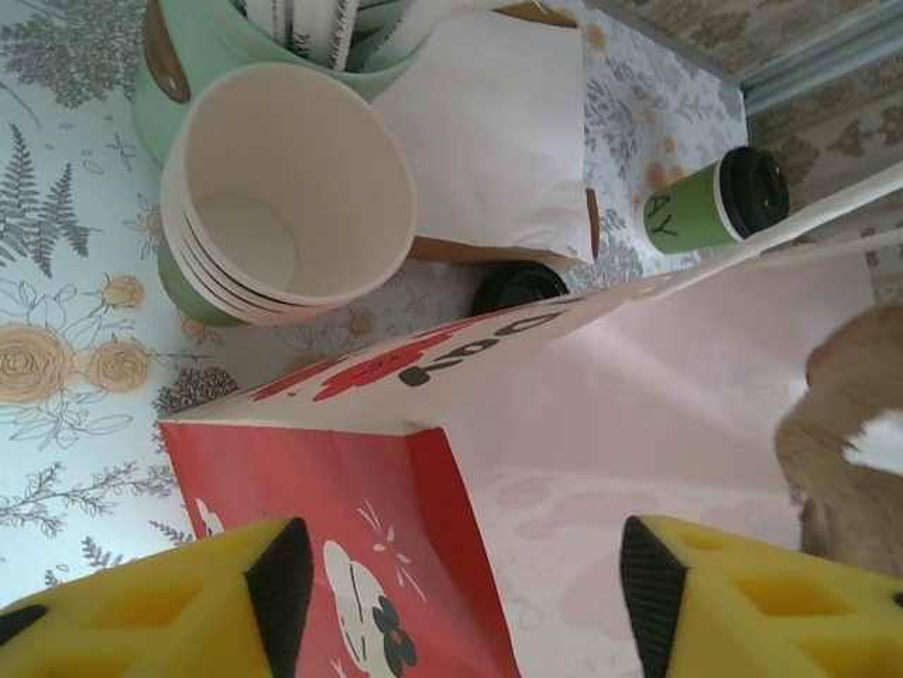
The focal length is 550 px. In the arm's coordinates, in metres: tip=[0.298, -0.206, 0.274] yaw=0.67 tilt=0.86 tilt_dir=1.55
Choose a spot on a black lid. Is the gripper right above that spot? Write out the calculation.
Black lid: at (518, 283)
Where the gripper would land: (337, 510)
Error right in the image ≈ 0.219 m
Error up in the image ≈ 0.133 m
Image right, in the arm's axes = (cos(yaw), sin(yaw)) = (cos(0.67), sin(0.67)) = (0.784, 0.621)
Image up, in the arm's axes = (-sin(yaw), cos(yaw)) = (-0.621, 0.784)
Move = error right * image right + error up * image up = 0.219 * (0.784, 0.621) + 0.133 * (-0.621, 0.784) = (0.089, 0.240) m
Target = tip + move = (0.298, -0.206) + (0.089, 0.240) = (0.387, 0.034) m
Distance to move = sqrt(0.089^2 + 0.240^2) = 0.256 m
Lined up (within 0.02 m)? 0.256 >= 0.02, so no
